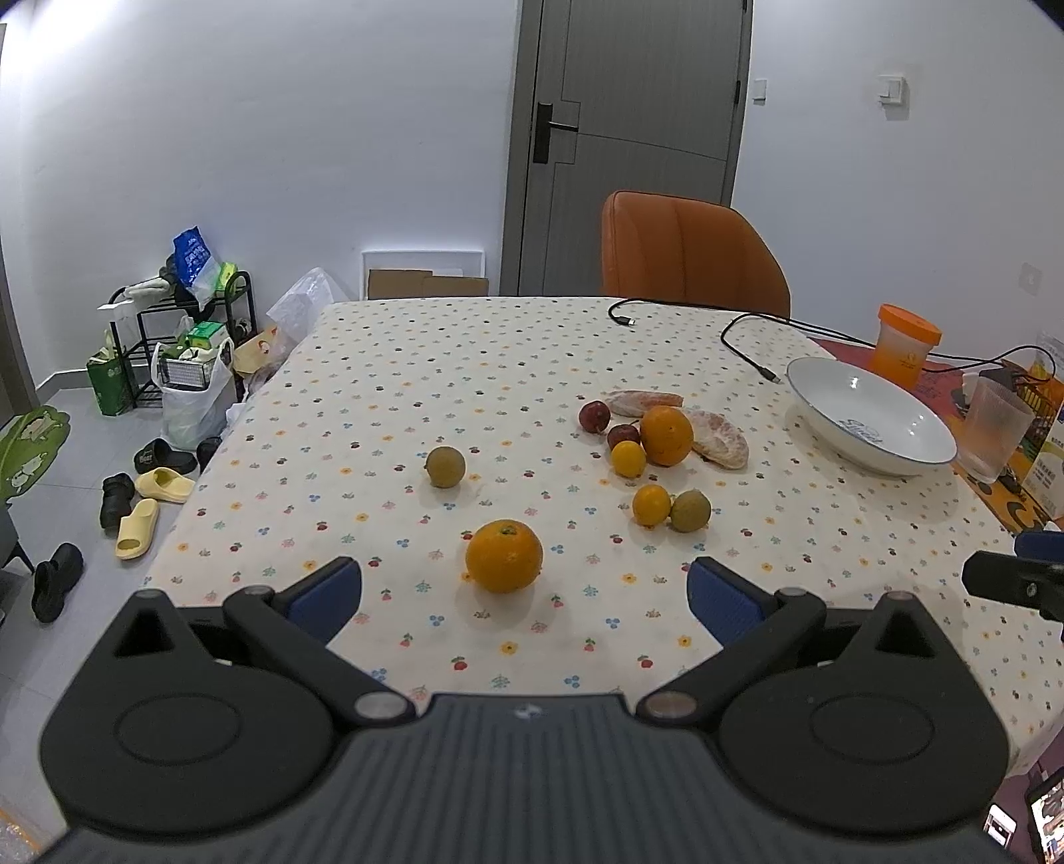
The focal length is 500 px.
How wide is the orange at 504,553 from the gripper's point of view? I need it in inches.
1.6 in.
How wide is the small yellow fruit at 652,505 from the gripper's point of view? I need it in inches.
1.0 in.
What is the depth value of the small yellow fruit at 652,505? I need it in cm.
30.4 cm.
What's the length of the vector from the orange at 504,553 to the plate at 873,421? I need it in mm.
457 mm.
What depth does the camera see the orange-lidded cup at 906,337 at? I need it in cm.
51.8 cm.
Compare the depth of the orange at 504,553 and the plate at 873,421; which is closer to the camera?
The orange.
